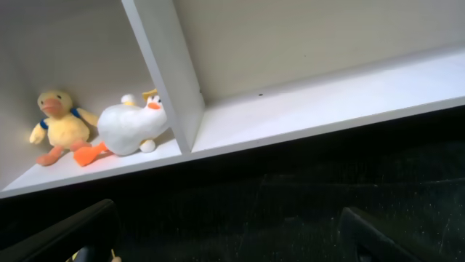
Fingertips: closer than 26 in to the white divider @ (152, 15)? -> Yes
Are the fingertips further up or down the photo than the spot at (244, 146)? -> Down
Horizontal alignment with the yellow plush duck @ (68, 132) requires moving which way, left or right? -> Left
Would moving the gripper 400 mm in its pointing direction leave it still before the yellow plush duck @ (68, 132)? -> No
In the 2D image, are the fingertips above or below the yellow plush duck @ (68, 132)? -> Below
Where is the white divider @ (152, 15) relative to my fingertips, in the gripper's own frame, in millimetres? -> Left 102 mm, up 63 mm, forward 251 mm
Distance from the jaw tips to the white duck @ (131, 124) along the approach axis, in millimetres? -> ~225 mm
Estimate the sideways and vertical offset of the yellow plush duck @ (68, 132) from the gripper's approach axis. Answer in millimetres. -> Left 292 mm, down 121 mm
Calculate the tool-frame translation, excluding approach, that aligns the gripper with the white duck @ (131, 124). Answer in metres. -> Left 0.145 m, down 0.075 m
